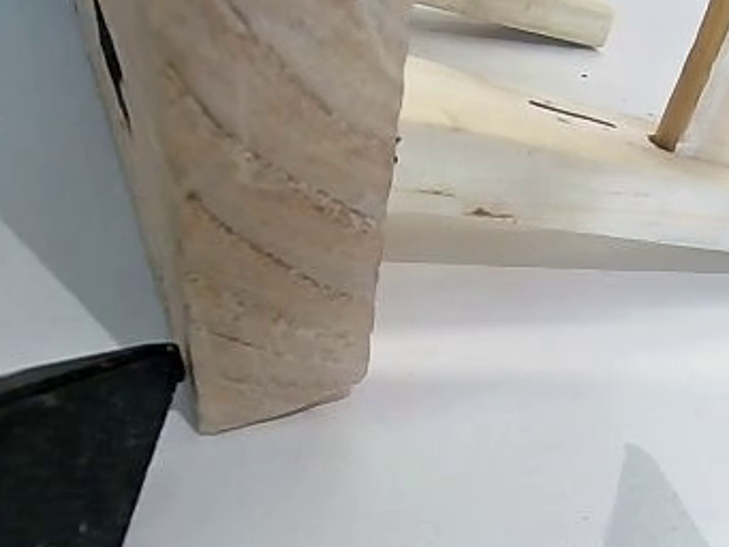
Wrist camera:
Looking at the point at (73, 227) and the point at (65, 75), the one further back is the point at (65, 75).
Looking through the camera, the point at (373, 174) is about 9.4 centimetres away.
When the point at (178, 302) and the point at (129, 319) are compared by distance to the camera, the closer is the point at (178, 302).
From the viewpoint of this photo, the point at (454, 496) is 11.1 centimetres away.
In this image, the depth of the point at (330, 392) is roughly 12.1 centimetres.
